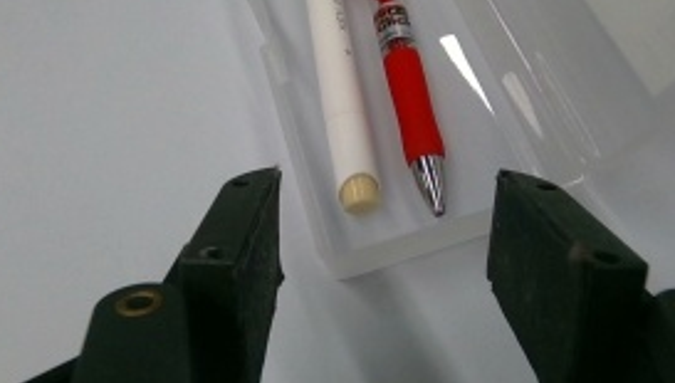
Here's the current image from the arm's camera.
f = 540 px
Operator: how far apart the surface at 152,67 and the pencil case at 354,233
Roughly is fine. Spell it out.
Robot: Four inches
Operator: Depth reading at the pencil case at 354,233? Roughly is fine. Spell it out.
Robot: Six inches
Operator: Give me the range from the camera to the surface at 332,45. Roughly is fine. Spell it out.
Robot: Seven inches
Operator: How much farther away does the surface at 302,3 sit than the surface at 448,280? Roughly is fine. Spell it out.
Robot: Two inches
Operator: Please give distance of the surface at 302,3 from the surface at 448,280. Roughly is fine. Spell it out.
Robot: Four inches
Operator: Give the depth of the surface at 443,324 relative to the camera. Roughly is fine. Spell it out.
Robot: Six inches
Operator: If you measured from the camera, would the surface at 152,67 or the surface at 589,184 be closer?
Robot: The surface at 589,184
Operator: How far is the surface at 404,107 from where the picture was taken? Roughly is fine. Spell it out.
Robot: Six inches
